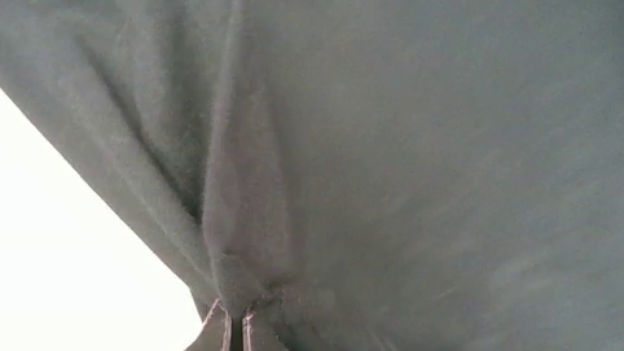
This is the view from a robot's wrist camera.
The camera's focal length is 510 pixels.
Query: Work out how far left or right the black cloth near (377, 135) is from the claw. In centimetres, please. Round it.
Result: Right by 5 centimetres
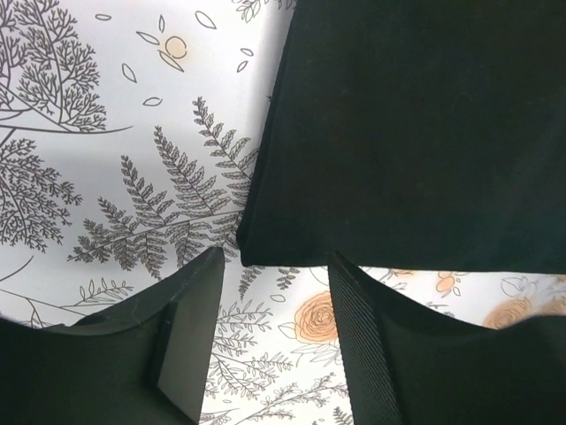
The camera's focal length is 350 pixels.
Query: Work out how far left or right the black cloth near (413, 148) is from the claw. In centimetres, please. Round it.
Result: Right by 6 centimetres
